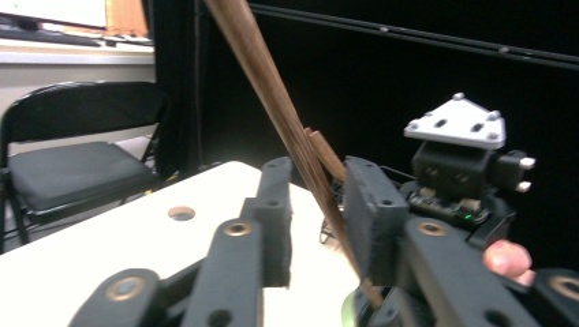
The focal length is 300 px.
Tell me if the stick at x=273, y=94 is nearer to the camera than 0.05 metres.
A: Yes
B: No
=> B
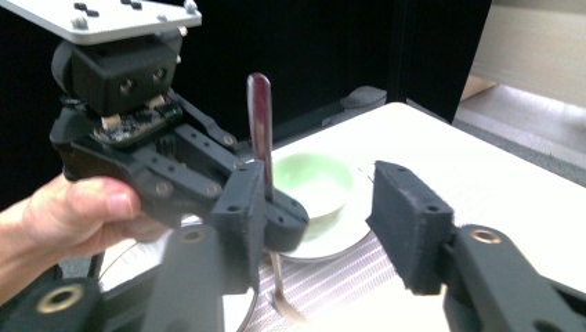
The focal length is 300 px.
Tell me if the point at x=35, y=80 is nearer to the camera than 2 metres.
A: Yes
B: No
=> A
